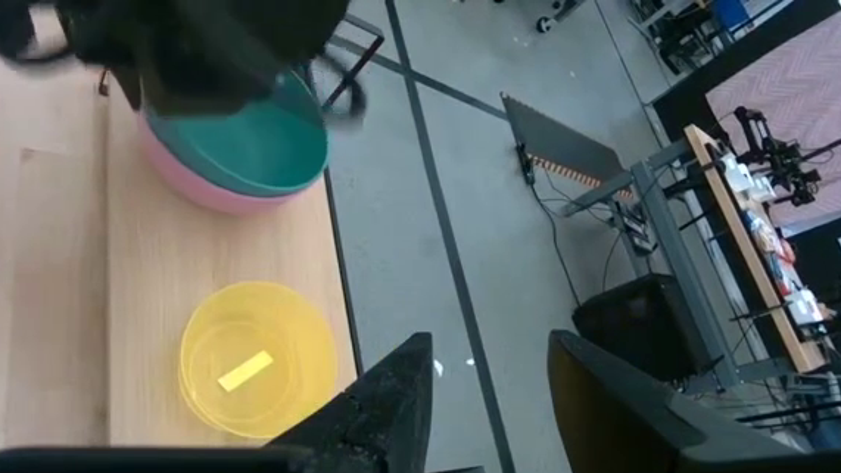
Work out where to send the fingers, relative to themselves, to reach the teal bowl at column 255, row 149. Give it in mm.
184 mm to the left, 5 mm up, 350 mm forward.

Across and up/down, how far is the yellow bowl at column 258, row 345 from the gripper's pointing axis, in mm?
164 mm to the left, 142 mm down.

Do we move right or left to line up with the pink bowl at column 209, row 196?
Left.

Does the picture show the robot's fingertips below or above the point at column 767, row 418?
Above.

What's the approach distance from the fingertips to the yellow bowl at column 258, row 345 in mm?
249 mm.

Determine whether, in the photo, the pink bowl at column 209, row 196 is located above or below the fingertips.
Above.

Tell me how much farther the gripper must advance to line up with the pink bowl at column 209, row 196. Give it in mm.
266 mm.

